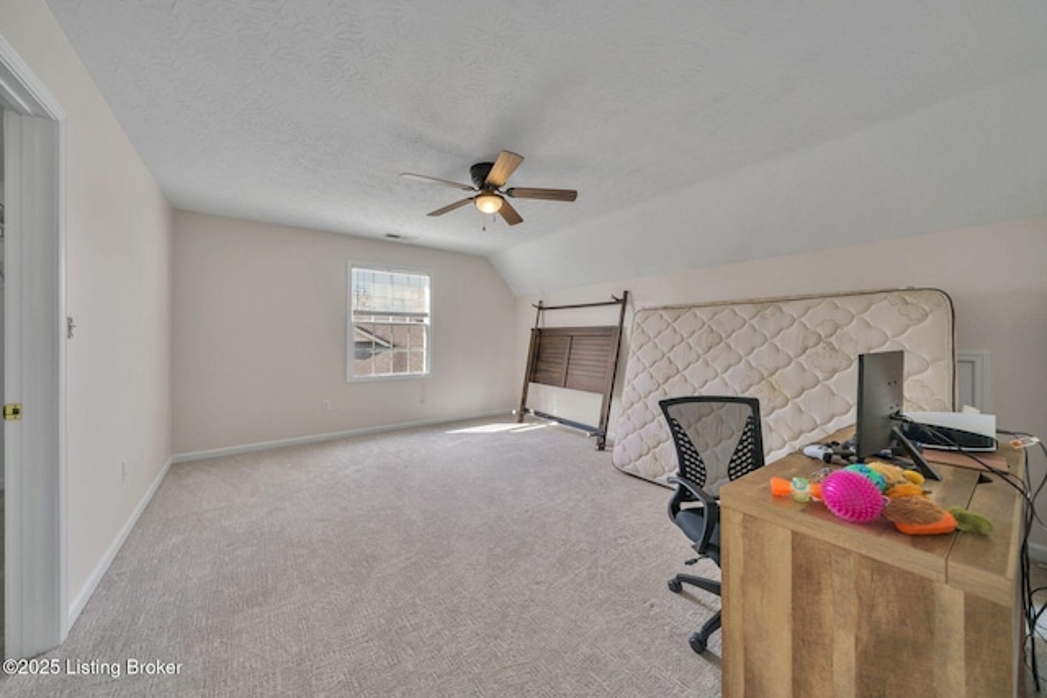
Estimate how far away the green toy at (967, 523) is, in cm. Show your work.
Opposite edges: (948, 511), (992, 527)
Physical size ~ 11.0 cm
Apparent size = sqrt((992 - 948)**2 + (527 - 511)**2) = 47 px
Focal length ~ 380 px
Depth = focal length * physical size / apparent size = 380 * 11.0 / 47 = 88.9 cm
